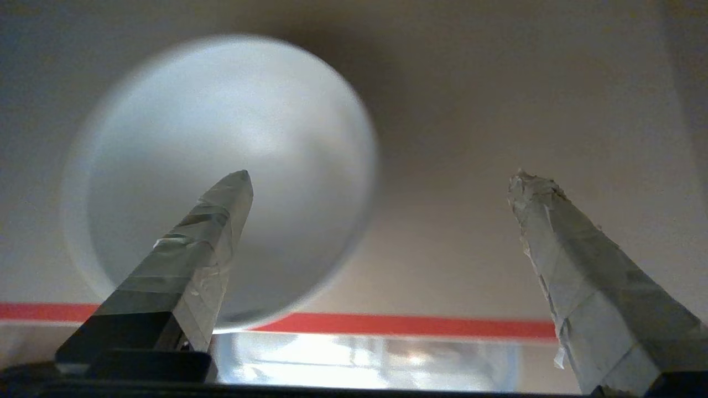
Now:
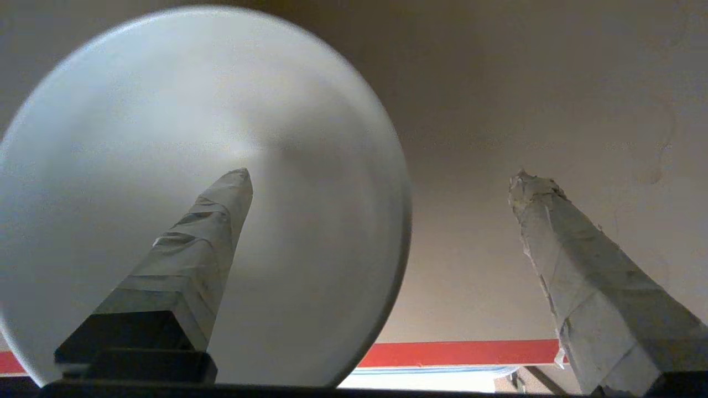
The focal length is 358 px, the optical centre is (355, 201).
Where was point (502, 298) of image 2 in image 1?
[466, 291]
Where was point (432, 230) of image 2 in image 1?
[409, 232]
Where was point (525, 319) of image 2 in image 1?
[485, 309]
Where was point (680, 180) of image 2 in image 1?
[615, 202]
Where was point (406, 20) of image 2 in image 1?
[398, 71]
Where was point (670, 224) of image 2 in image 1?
[608, 237]
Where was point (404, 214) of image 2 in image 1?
[377, 191]
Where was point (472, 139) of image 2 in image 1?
[445, 161]
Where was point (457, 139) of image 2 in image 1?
[433, 161]
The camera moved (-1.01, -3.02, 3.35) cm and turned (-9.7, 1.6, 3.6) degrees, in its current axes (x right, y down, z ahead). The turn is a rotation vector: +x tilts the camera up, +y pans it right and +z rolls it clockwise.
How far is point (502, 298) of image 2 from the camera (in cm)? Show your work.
Same point in image 1: (466, 291)
Lens distortion: small
With the camera's turn undone = (466, 291) rotated by (9.7, -1.6, -3.6) degrees = (456, 222)
Disparity in y = 222 - 298 = -76 px
Pixels from centre = 222 - 201 = 21 px
Depth = (focal length · move down - pixels from centre · move ahead) / disparity = (358 · (-3.02) - 21 · 3.35) / (-76) = (-1081.16 - 70.35) / (-76) = -1151.51 / (-76) = 15.2 cm
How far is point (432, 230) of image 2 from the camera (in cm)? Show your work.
Same point in image 1: (409, 232)
Lens distortion: small
With the camera's turn undone = (409, 232) rotated by (9.7, -1.6, -3.6) degrees = (399, 168)
Disparity in y = 168 - 230 = -62 px
Pixels from centre = 168 - 201 = -33 px
Depth = (focal length · move down - pixels from centre · move ahead) / disparity = (358 · (-3.02) - (-33) · 3.35) / (-62) = (-1081.16 - (-110.55)) / (-62) = -970.61 / (-62) = 15.7 cm
